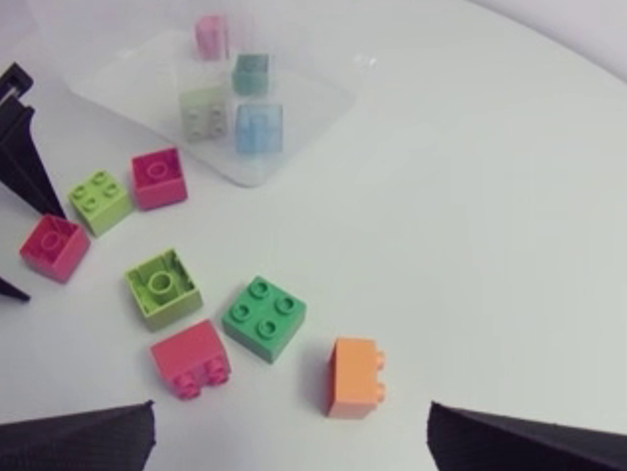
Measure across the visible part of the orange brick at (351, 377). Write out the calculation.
Real span ≈ 2.4 cm
Edge pixels: (327, 376), (380, 379)
Span in the image = √((380 - 327)² + (379 - 376)²) = 53 px
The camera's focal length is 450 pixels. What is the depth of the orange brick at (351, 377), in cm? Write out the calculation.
Distance from the camera = focal length · real span / span in the image = 450 · 2.4 / 53 = 20.4 cm
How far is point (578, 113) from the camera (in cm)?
36.6
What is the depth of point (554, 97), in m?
0.375
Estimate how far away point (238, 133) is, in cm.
27.8
